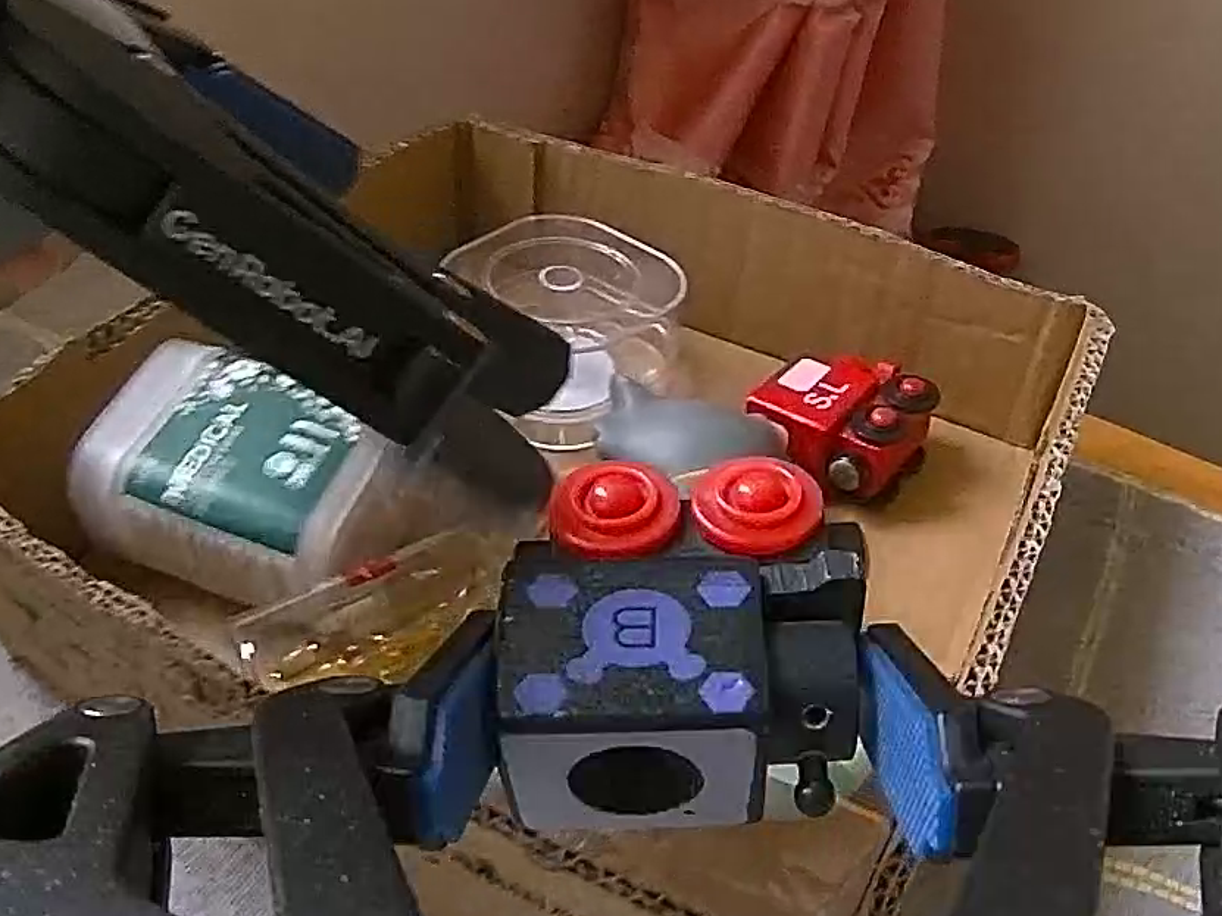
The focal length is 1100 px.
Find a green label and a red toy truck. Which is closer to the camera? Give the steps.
Green label: pixel (247, 450), depth ≈ 27.1 cm
Red toy truck: pixel (852, 418), depth ≈ 33.3 cm
Compare the depths: 27.1 < 33.3
Closer to the camera: green label
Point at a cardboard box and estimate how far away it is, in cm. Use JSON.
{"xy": [785, 278], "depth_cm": 38.2}
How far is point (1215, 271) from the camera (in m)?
0.974
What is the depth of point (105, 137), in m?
0.120
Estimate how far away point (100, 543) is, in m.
0.271
